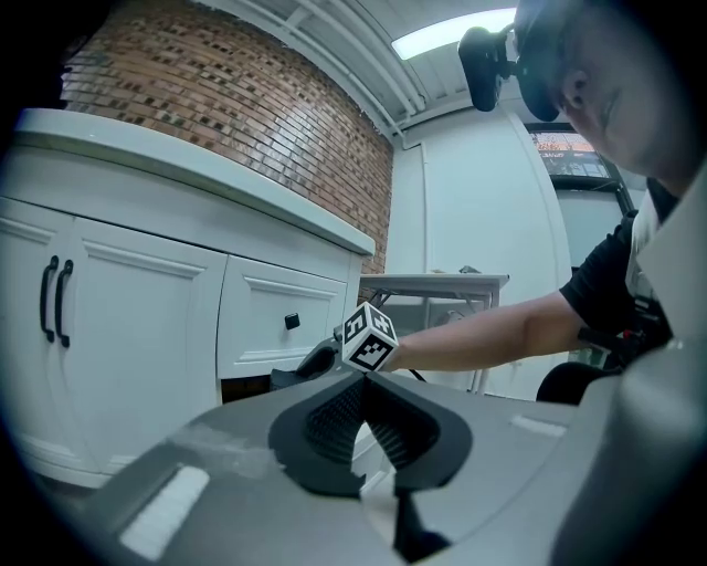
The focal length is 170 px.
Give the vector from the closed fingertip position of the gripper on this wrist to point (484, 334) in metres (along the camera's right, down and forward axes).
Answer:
(0.202, 0.029, 0.118)

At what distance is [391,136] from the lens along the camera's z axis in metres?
1.480

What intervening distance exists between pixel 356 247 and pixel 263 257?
239 mm

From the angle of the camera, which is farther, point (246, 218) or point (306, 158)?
point (306, 158)

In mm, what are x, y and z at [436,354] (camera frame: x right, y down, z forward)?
(138, 120, 257)

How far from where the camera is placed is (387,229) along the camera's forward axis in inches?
55.16

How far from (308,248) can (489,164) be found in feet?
4.986

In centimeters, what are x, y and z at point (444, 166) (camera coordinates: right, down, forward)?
(74.9, -99.7, 114.5)

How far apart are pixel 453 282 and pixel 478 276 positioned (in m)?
0.102

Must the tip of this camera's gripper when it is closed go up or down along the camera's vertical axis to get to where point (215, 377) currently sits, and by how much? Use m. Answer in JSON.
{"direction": "down", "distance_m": 0.114}

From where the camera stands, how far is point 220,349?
0.233m

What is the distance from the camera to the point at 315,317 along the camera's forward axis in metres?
0.385

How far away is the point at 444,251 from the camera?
1091 mm

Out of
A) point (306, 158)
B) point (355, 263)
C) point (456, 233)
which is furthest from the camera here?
point (456, 233)

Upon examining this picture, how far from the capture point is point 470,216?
3.280 ft

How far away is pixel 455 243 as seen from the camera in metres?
1.048

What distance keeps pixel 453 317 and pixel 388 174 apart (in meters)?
1.433

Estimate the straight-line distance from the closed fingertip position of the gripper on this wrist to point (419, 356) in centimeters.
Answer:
20.5

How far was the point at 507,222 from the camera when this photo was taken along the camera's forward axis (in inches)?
33.05

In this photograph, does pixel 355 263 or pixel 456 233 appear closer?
pixel 355 263

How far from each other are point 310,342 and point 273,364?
0.327 feet

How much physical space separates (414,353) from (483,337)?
4.68 inches

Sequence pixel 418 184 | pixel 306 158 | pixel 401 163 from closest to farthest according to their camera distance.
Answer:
pixel 306 158
pixel 418 184
pixel 401 163

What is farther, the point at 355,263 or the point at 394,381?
the point at 355,263

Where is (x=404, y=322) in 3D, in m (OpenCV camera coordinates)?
(0.350, 0.275, 1.157)

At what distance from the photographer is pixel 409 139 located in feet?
4.555

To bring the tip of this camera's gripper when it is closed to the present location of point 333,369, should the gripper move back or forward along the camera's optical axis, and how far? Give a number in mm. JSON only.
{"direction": "forward", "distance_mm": 149}
